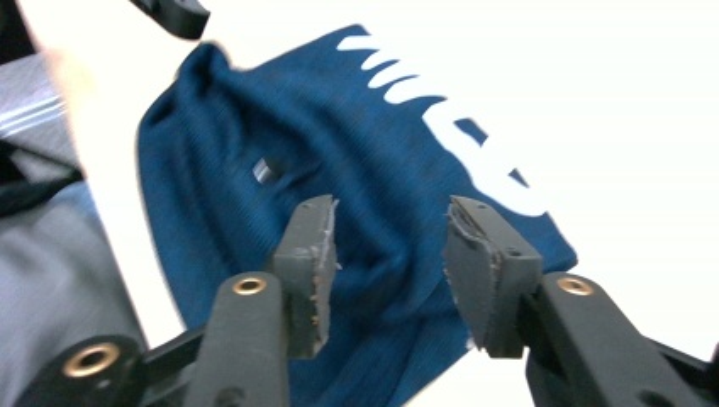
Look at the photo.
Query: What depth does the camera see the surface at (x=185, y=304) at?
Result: 16.3 cm.
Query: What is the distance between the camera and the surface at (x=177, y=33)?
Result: 16.5 cm.
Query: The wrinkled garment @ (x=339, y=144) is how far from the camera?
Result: 19.4 cm.
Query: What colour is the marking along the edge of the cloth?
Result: White
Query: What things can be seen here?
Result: A blue cloth, a pale surface, dark gripper jaws, some grey fabric at the left and part of a black object at the top.
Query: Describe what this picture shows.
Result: A robot's gripper is open above a crumpled dark blue cloth with white markings, lying on a pale surface.
